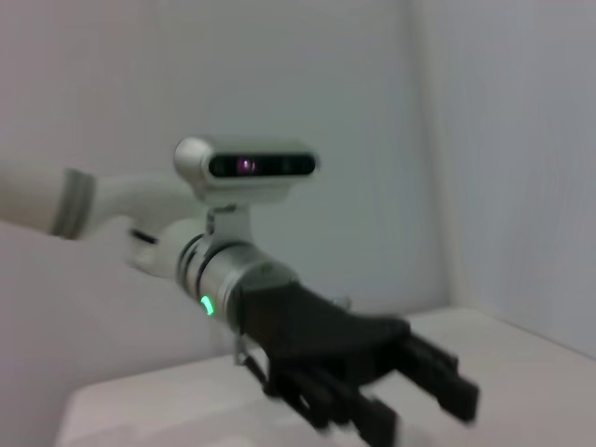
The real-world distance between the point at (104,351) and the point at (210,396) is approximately 0.179m.
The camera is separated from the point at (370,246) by 0.831m.
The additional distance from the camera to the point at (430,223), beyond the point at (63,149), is 0.153m.
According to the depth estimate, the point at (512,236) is 0.712m from the camera.
